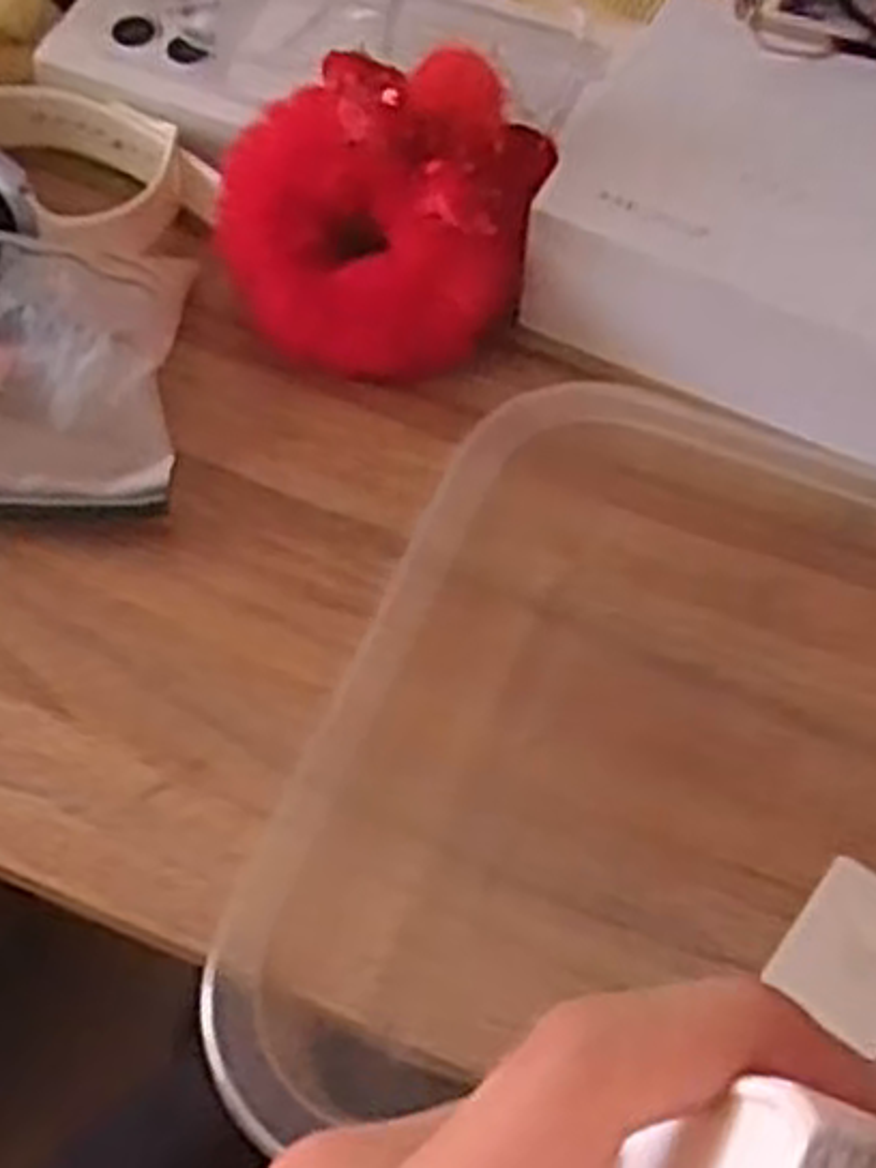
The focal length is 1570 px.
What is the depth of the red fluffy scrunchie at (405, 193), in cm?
43.5
